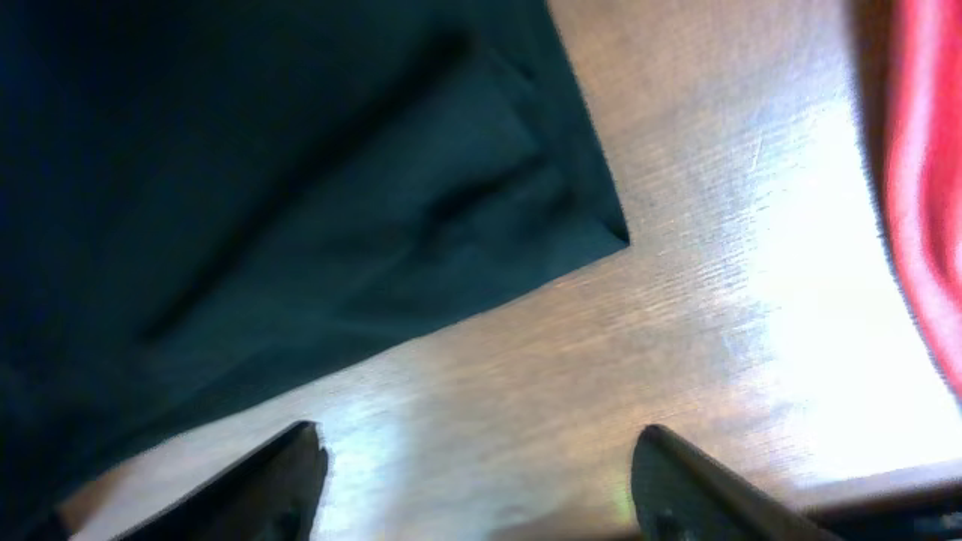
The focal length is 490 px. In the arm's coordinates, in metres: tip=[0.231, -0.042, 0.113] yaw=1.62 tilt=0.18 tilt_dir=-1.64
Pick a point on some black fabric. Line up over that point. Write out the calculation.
Black fabric: pixel (305, 173)
Where the gripper would land: (529, 241)
Gap right in the picture ≈ -0.097 m
Gap up in the picture ≈ 0.024 m
Picture right, in the arm's axes = (cos(yaw), sin(yaw)) = (cos(1.62), sin(1.62)) = (-0.049, 0.999)
Picture up, in the arm's axes = (-sin(yaw), cos(yaw)) = (-0.999, -0.049)
Move = gap right × picture right + gap up × picture up = -0.097 × (-0.049, 0.999) + 0.024 × (-0.999, -0.049) = (-0.019, -0.098) m
New position = tip + move = (0.231, -0.042) + (-0.019, -0.098) = (0.212, -0.140) m
Length of the move = √((-0.019)² + (-0.098)²) = 0.100 m
Lined up already (within 0.02 m)? 0.100 ≥ 0.02, so no
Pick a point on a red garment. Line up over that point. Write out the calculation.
Red garment: pixel (923, 160)
Where the gripper would land: (529, 241)
Gap right in the picture ≈ 0.131 m
Gap up in the picture ≈ 0.041 m
Picture right, in the arm's axes = (cos(yaw), sin(yaw)) = (cos(1.62), sin(1.62)) = (-0.049, 0.999)
Picture up, in the arm's axes = (-sin(yaw), cos(yaw)) = (-0.999, -0.049)
Move = gap right × picture right + gap up × picture up = 0.131 × (-0.049, 0.999) + 0.041 × (-0.999, -0.049) = (-0.047, 0.129) m
New position = tip + move = (0.231, -0.042) + (-0.047, 0.129) = (0.184, 0.087) m
Length of the move = √((-0.047)² + 0.129²) = 0.137 m
Lined up already (within 0.02 m)? 0.137 ≥ 0.02, so no
